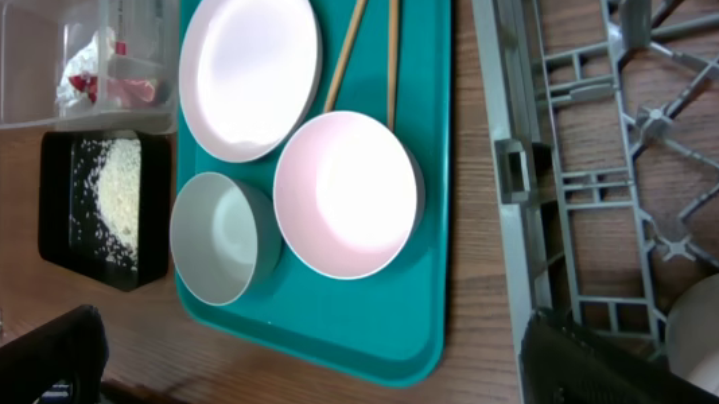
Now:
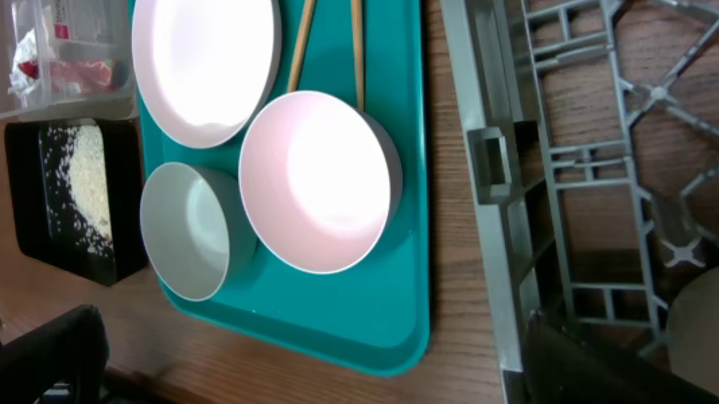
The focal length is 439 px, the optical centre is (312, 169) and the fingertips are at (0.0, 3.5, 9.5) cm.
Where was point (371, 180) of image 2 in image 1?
[398, 194]
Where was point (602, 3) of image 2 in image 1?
[609, 50]
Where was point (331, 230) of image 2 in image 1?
[357, 241]
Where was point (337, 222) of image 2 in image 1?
[362, 235]
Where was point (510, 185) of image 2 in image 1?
[529, 193]
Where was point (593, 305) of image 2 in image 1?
[598, 318]
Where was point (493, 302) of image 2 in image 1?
[512, 304]
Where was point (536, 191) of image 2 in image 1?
[550, 208]
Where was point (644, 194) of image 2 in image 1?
[645, 216]
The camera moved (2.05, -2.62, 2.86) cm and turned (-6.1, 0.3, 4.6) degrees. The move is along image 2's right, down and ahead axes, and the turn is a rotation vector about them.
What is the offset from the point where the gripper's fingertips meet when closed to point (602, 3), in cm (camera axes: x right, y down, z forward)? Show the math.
Match in image 1: (609, 50)
Lens distortion: small
Without the rotation = (609, 50) rotated by (6.1, -0.3, -4.6) degrees = (604, -26)
Shift in y = -26 − 3 = -29 px
Pixels from centre = -26 − 169 = -195 px
Depth = (focal length × move down − pixels from centre × move ahead) ÷ shift = (439 × (-2.62) − (-195) × 2.86) ÷ (-29) = (-1150.18 − (-557.7)) ÷ (-29) = -592.48 ÷ (-29) = 20.4 cm
Right of the camera ≈ 13.7 cm
Down from the camera ≈ -7.8 cm
From the fingertips = (right, down, depth) − fingertips = (13.7, -7.8, 20.4) − (0.0, 3.5, 9.5) = (13.7, -11.3, 10.9) cm
Between the fingers? no
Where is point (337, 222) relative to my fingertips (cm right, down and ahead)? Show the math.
Match in image 1: (362, 235)
Lens distortion: small
Without the rotation = (362, 235) rotated by (6.1, -0.3, -4.6) degrees = (362, 184)
Shift in y = 184 − 222 = -38 px
Pixels from centre = 184 − 169 = 15 px
Depth = (focal length × move down − pixels from centre × move ahead) ÷ shift = (439 × (-2.62) − 15 × 2.86) ÷ (-38) = (-1150.18 − 42.9) ÷ (-38) = -1193.08 ÷ (-38) = 31.4 cm
Right of the camera = (x − centre x) × depth ÷ focal length = (337 − 312) × 31.4 ÷ 439 = 1.8 cm
Down from the camera = (y − centre y) × depth ÷ focal length = (222 − 169) × 31.4 ÷ 439 = 3.8 cm
From the fingertips = (right, down, depth) − fingertips = (1.8, 3.8, 31.4) − (0.0, 3.5, 9.5) = (1.8, 0.3, 21.9) cm
Between the fingers? no
